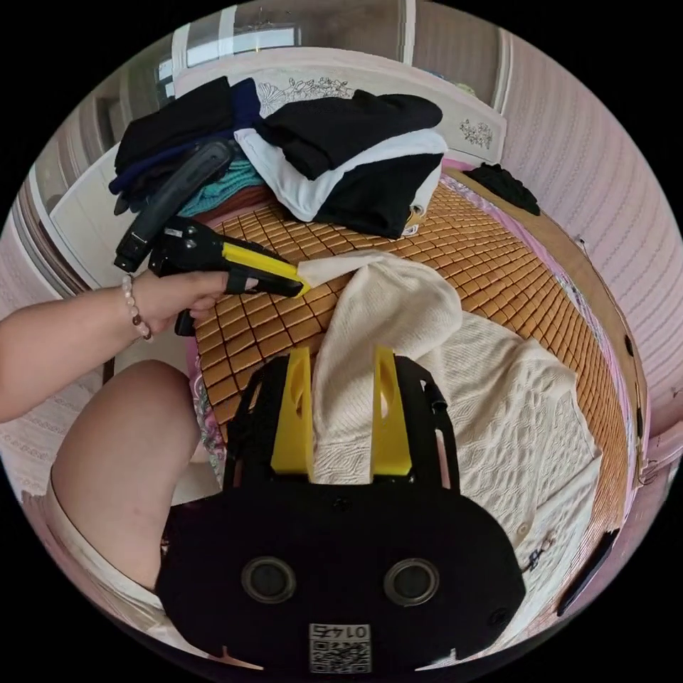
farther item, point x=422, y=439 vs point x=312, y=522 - point x=422, y=439
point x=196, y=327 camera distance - 23.0 centimeters
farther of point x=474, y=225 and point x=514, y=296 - point x=474, y=225
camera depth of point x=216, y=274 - 13.6 centimeters
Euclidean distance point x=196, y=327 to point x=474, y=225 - 64.2 centimeters
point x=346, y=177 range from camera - 23.9 centimeters
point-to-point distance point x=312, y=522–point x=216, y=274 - 17.1 centimeters
